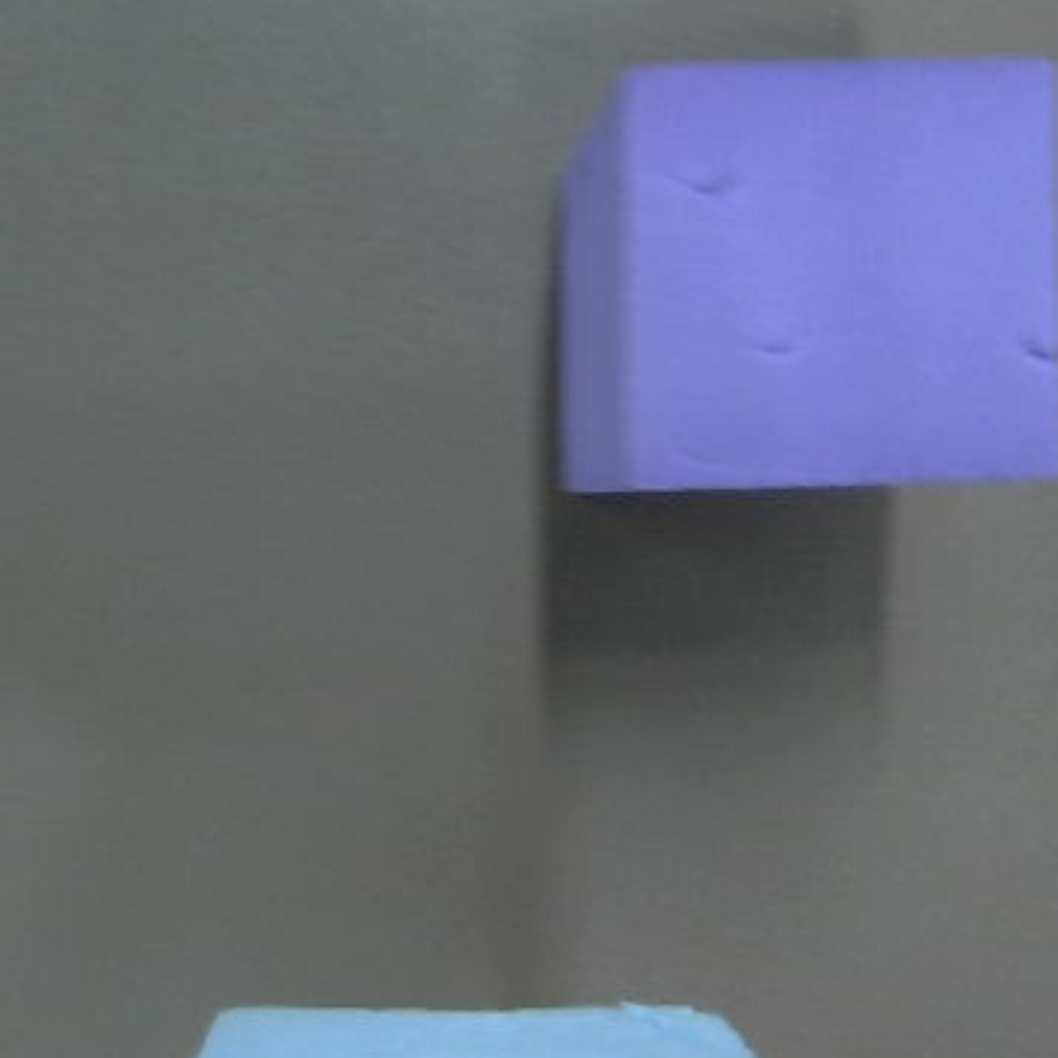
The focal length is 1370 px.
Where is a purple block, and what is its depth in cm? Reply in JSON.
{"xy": [813, 262], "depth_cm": 18.3}
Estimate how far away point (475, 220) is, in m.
0.241
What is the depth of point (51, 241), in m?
0.243
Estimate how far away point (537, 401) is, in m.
0.241
